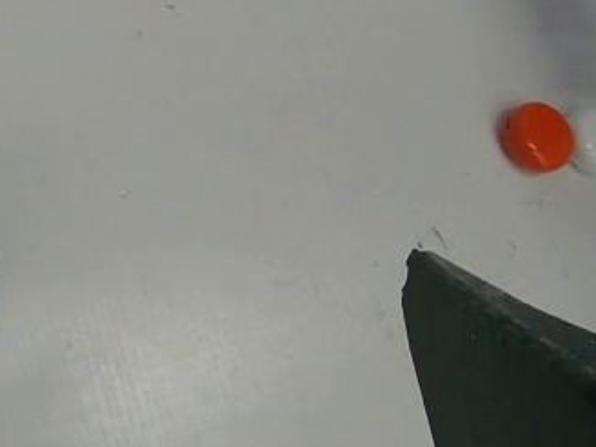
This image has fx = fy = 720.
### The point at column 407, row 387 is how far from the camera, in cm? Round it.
42

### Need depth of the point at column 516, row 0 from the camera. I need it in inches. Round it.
21

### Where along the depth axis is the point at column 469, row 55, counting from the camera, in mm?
508

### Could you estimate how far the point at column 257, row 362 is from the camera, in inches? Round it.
15

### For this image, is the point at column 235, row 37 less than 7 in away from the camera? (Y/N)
N

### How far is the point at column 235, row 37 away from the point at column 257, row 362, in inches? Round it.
8

